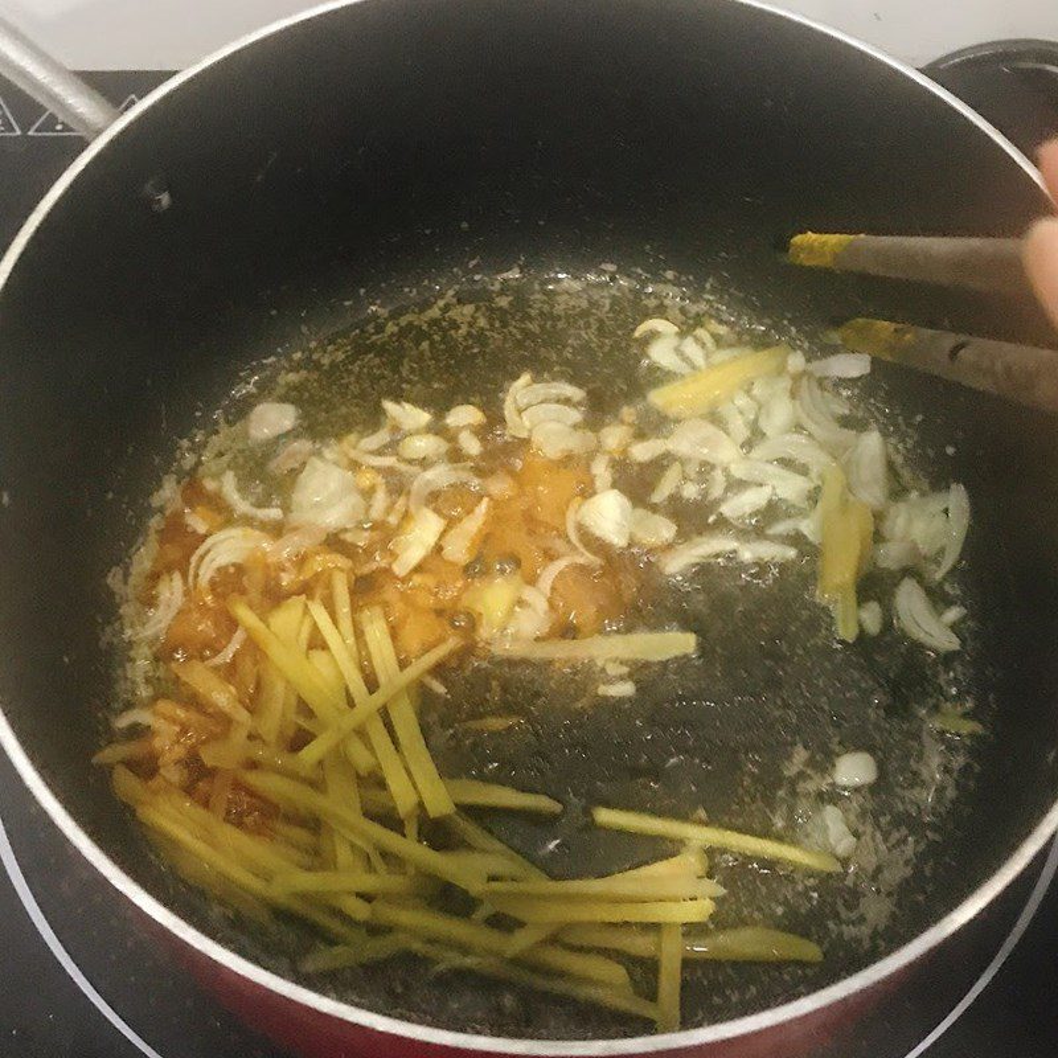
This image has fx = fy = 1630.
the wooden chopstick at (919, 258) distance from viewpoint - 0.370 m
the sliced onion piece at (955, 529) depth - 0.404 m
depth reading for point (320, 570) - 0.391 m
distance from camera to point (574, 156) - 0.415 m
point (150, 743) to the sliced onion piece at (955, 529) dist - 0.200 m
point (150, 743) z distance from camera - 0.369 m
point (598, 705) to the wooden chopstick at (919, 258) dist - 0.126 m
